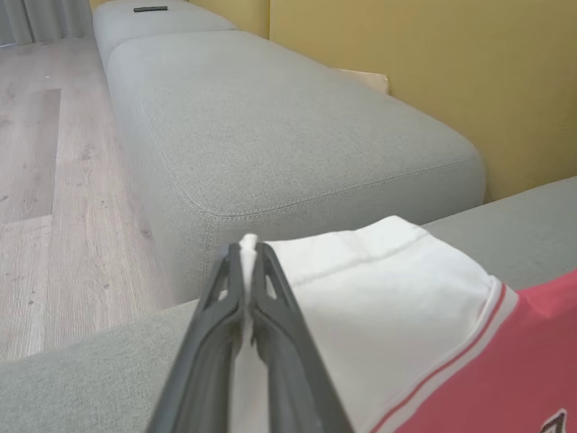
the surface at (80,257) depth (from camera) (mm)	817
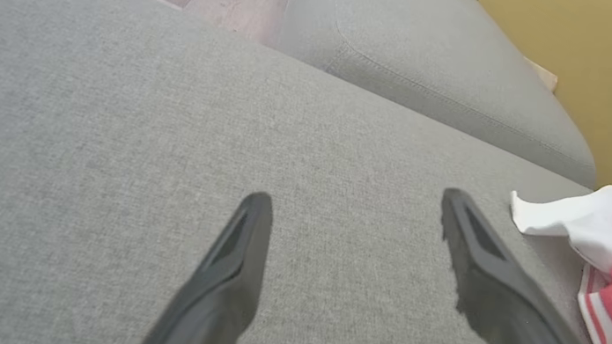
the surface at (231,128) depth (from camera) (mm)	264
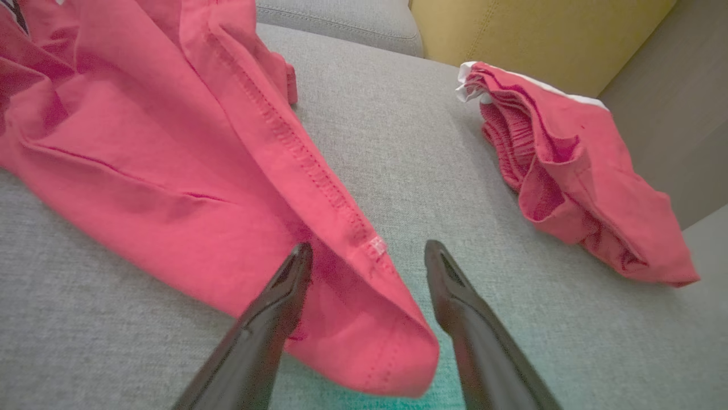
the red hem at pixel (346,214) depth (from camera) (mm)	95
